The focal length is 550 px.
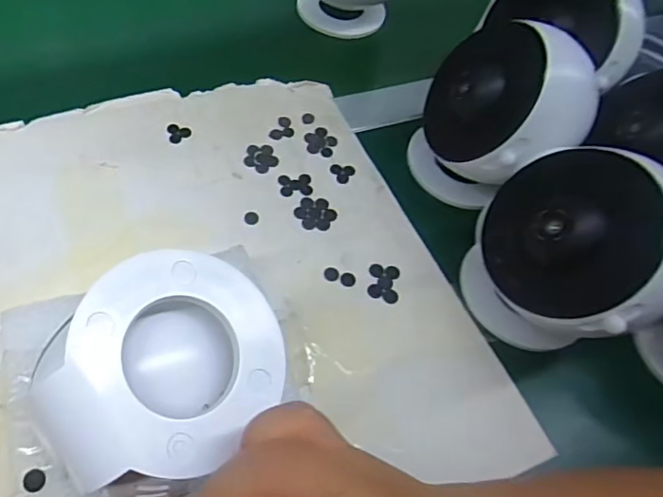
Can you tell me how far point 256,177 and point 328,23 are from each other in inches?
8.29

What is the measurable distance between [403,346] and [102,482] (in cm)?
22.3

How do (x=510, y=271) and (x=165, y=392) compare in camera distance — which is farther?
(x=510, y=271)

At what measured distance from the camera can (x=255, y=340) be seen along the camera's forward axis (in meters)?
0.225

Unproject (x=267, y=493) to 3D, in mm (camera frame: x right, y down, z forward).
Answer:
(-20, 74, 168)

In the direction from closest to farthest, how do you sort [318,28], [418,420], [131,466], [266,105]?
[131,466]
[418,420]
[266,105]
[318,28]

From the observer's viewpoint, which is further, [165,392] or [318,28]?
[318,28]

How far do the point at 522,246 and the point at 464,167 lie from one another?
0.079 m

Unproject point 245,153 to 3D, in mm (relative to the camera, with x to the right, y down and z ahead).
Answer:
(-68, -74, 420)

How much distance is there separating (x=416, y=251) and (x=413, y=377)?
0.296ft

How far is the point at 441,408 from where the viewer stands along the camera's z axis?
359 mm

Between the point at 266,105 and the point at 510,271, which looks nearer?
the point at 510,271

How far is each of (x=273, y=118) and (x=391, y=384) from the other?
0.225 m

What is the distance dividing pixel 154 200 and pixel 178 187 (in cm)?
2.1

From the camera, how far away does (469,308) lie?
1.308ft

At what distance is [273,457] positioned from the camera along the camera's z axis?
0.178 m

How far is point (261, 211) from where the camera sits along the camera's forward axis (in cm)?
39.5

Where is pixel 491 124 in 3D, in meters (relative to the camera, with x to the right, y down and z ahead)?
(0.101, -0.081, 0.375)

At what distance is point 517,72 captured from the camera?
36.8cm

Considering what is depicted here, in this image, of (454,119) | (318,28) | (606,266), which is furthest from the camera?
(318,28)

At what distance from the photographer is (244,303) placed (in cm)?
22.8

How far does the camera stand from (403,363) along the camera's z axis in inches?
14.40

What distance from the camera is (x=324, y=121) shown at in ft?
1.475
